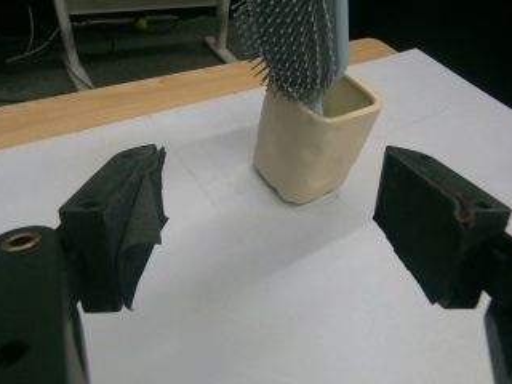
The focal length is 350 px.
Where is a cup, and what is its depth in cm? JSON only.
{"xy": [317, 143], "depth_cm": 27.8}
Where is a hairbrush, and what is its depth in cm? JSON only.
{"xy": [296, 44], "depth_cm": 23.8}
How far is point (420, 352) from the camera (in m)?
0.27
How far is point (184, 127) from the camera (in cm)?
39.9
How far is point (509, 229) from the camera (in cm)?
37.1
